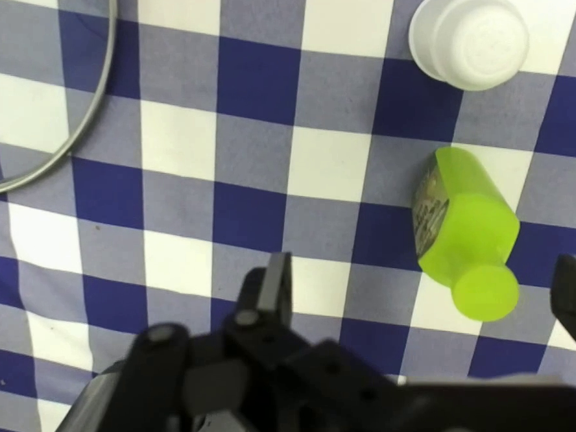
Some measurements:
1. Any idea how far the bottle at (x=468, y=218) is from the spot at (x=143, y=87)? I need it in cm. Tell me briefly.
~19.4 cm
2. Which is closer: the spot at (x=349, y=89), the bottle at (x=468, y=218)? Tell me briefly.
Looks like the bottle at (x=468, y=218).
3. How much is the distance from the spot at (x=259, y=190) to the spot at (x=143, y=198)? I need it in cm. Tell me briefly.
About 7.5 cm.
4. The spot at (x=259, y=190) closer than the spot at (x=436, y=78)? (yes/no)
No.
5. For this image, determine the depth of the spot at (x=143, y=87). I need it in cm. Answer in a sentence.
It's 27.7 cm away.
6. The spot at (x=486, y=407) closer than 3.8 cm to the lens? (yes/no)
No.
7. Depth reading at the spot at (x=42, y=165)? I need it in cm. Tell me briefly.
29.7 cm.
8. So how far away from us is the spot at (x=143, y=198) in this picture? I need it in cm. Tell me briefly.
About 30.5 cm from the camera.
